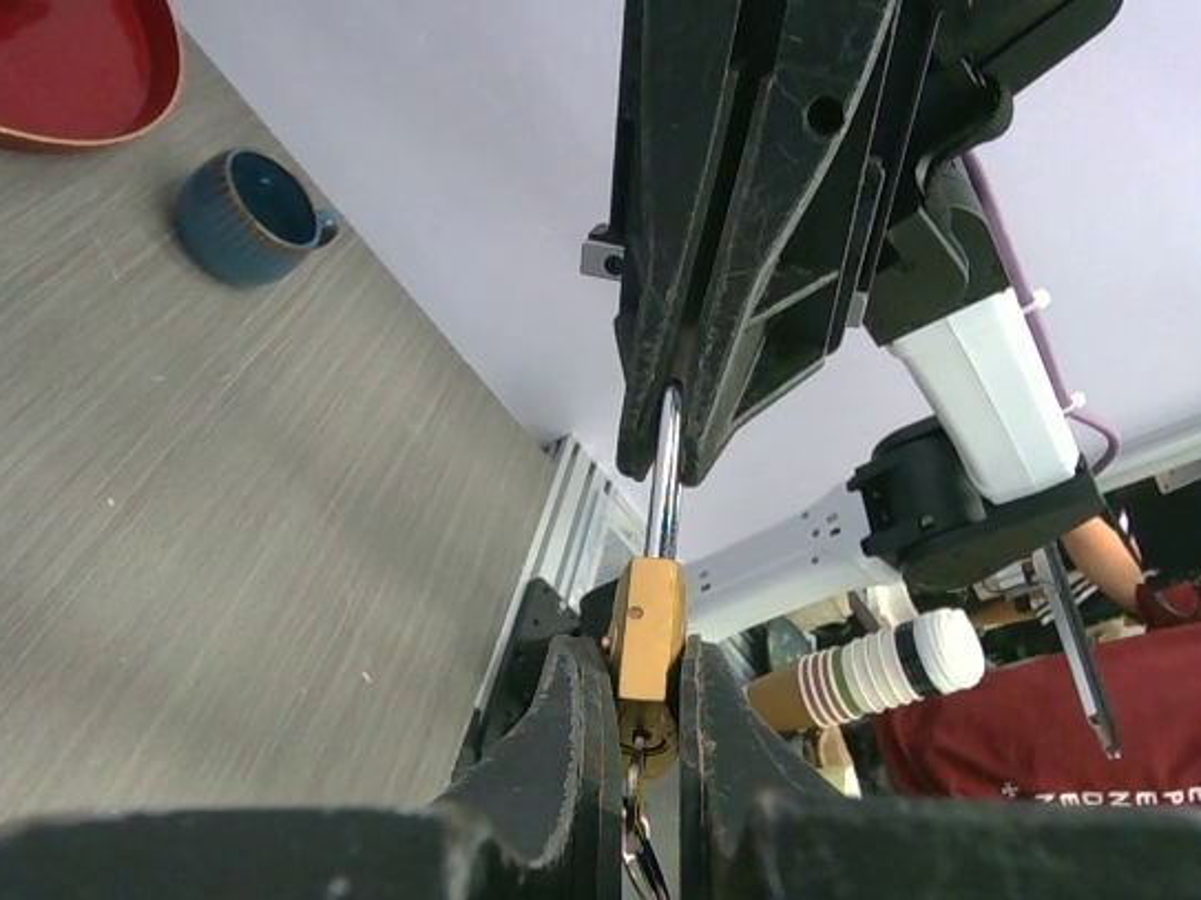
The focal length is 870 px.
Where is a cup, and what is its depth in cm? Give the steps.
Location: (253, 217)
Edges: (199, 268), (291, 175)
Size in the image = √((291 − 199)² + (268 − 175)²) = 131 px
Physical size ≈ 9.5 cm
Depth = focal length × physical size ÷ size in the image = 870 × 9.5 ÷ 131 = 63.1 cm
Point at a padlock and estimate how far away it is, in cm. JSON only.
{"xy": [649, 642], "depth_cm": 14.0}
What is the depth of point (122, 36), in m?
0.61
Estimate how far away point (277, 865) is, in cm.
3.3
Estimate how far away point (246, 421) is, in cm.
59.0
